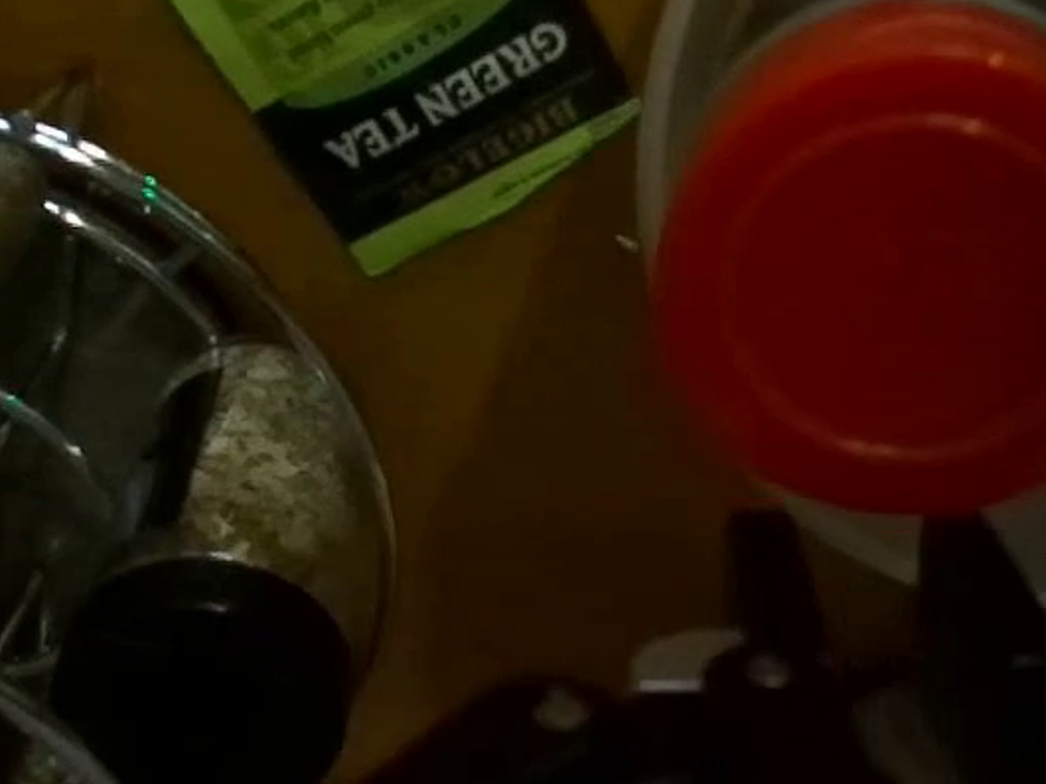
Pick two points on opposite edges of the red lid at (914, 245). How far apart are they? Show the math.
True size ≈ 5.4 cm
Edges: (914, 0), (914, 512)
Apparent size = 512 - 0 = 512 px
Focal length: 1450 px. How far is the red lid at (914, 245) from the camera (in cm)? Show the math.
Distance from the camera = focal length * true size / apparent size = 1450 * 5.4 / 512 = 15.3 cm
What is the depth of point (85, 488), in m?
0.274
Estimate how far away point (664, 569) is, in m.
0.344
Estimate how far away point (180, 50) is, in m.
0.276
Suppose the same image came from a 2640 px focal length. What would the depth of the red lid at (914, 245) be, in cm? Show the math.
Distance from the camera = focal length * true size / apparent size = 2640 * 5.4 / 512 = 27.8 cm
